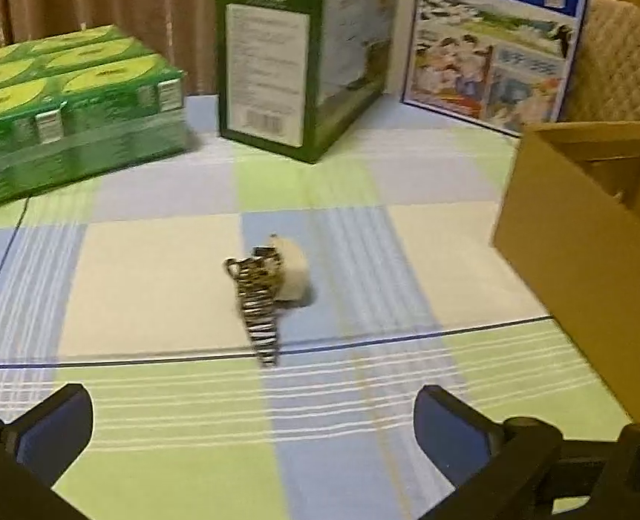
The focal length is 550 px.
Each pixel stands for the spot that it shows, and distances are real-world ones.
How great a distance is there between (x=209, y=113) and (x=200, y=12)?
870 millimetres

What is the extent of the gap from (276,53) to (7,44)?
1.135 m

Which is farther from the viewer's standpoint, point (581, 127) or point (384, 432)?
point (581, 127)

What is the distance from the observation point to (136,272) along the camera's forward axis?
446 mm

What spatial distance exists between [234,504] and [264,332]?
0.454 ft

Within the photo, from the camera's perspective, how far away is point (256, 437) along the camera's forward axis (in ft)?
1.111

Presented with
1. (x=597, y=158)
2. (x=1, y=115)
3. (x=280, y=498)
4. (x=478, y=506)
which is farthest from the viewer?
(x=597, y=158)

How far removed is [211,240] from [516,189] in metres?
0.278

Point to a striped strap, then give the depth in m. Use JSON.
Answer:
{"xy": [269, 289], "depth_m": 0.407}

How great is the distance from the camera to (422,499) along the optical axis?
1.027ft

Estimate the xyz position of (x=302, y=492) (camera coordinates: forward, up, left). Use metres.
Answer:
(0.311, -0.138, 0.008)

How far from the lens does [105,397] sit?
1.135 ft

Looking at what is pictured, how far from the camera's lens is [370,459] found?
33.4 cm

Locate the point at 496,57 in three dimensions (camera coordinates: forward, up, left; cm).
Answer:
(67.1, 26.3, -23.7)

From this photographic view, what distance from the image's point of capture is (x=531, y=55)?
2.123 ft

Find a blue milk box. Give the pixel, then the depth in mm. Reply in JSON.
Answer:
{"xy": [497, 21], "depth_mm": 642}

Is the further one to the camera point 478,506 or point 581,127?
point 581,127

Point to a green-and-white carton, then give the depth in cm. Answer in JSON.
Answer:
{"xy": [307, 50], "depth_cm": 52.9}

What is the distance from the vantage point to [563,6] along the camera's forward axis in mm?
591

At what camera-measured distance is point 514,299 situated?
46.8cm
